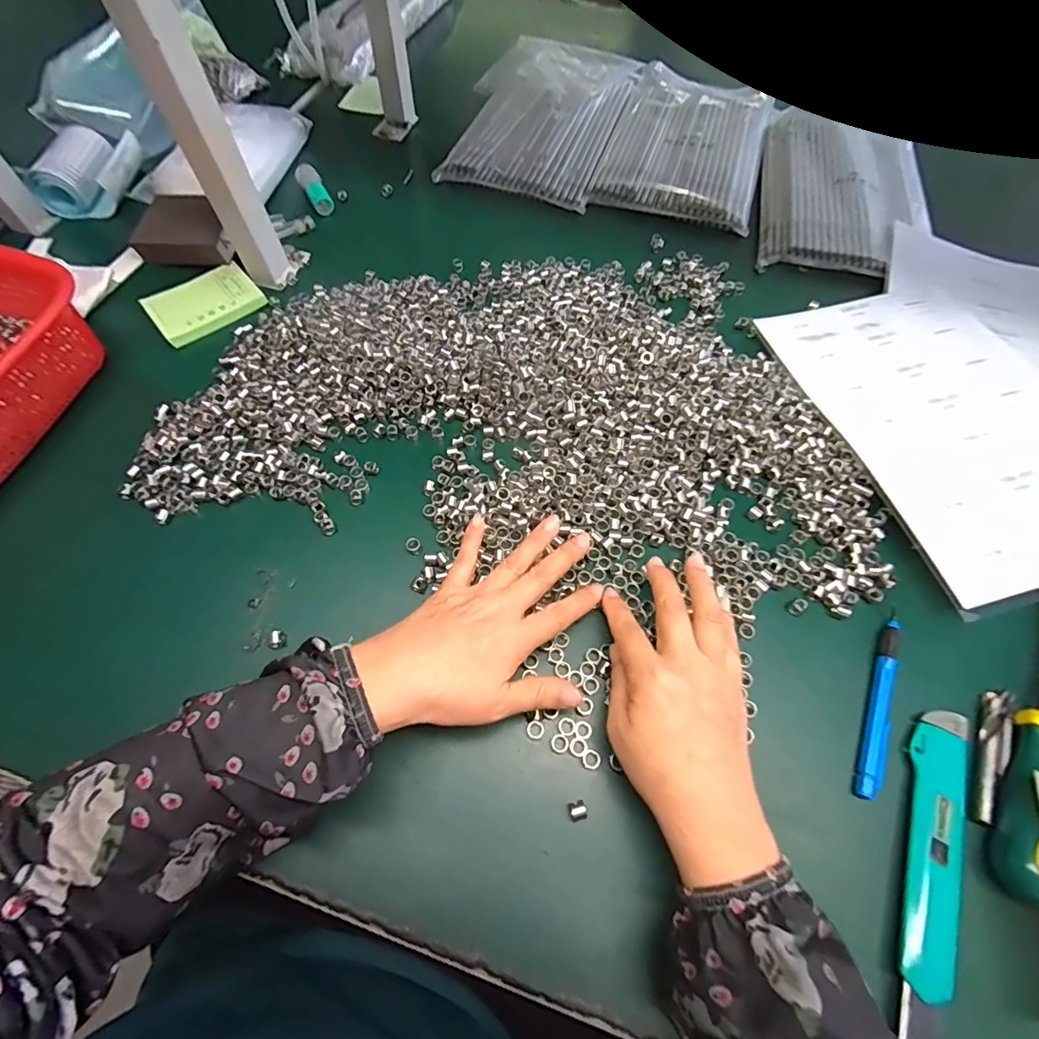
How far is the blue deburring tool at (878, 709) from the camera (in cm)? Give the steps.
Edges: (892, 618), (866, 799)
True span parallel to the image plane ≈ 11.5 cm
Span in the image = √((892 - 866)² + (799 - 618)²) = 183 px
Focal length ≈ 490 px
Distance = focal length × true span / span in the image = 490 × 11.5 / 183 = 30.8 cm
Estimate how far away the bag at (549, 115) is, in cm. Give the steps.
Edges: (433, 180), (640, 62)
True span parallel to the image plane ≈ 30.5 cm
Span in the image = √((640 - 433)² + (180 - 62)²) = 238 px
Distance = focal length × true span / span in the image = 490 × 30.5 / 238 = 62.8 cm
